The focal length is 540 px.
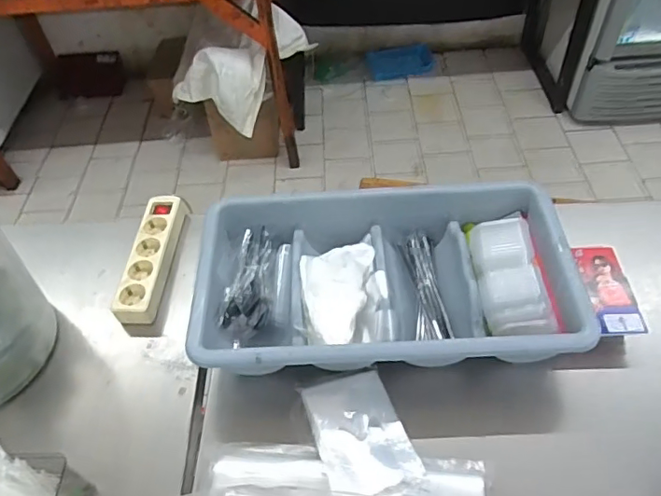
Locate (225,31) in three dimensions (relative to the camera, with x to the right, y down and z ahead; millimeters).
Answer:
(-376, -777, 1924)

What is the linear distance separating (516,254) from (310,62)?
2092mm

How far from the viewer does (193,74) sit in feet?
6.466

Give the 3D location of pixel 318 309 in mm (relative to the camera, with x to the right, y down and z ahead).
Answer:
(-16, 83, 733)

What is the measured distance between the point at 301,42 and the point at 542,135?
3.691 ft

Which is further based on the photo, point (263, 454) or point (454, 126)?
point (454, 126)

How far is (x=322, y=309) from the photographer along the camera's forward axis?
73.5 cm

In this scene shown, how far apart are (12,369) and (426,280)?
0.572 m

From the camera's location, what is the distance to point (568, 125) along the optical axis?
2.372 m

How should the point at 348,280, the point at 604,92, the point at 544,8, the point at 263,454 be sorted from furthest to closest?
1. the point at 544,8
2. the point at 604,92
3. the point at 348,280
4. the point at 263,454

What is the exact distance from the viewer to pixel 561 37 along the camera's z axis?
2503 millimetres

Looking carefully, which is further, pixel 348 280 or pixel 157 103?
pixel 157 103

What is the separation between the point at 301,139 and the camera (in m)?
2.343

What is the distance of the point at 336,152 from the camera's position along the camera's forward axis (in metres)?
2.314

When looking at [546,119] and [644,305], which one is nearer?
[644,305]

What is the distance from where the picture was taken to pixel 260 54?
1.910 m

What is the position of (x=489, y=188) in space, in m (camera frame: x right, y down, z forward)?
(0.249, -0.093, 0.840)

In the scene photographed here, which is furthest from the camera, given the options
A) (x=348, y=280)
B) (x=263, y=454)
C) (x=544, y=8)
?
(x=544, y=8)

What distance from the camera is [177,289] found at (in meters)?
0.860

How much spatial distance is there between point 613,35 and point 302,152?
1.294 metres

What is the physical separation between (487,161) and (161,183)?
4.497 feet

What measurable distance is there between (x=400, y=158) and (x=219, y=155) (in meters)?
0.752

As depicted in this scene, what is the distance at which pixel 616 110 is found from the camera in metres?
2.291
